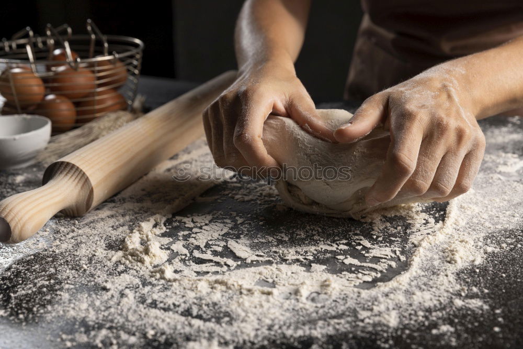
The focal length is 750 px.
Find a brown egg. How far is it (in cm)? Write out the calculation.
Position in the image: (99, 105)
Opposite edges: (76, 113), (123, 96)
Span in pixels = √((123 − 76)² + (113 − 96)²) = 50 px
Actual span ≈ 5.7 cm
Distance = focal length × actual span ÷ span in pixels = 750 × 5.7 ÷ 50 = 85.5 cm
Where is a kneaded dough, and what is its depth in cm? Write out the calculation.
Position in the image: (325, 157)
Opposite edges: (262, 138), (404, 202)
Span in pixels = √((404 − 262)² + (202 − 138)²) = 156 px
Actual span ≈ 13.1 cm
Distance = focal length × actual span ÷ span in pixels = 750 × 13.1 ÷ 156 = 63.0 cm
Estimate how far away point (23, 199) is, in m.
0.60
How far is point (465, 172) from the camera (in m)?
0.60
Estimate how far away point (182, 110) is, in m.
0.81
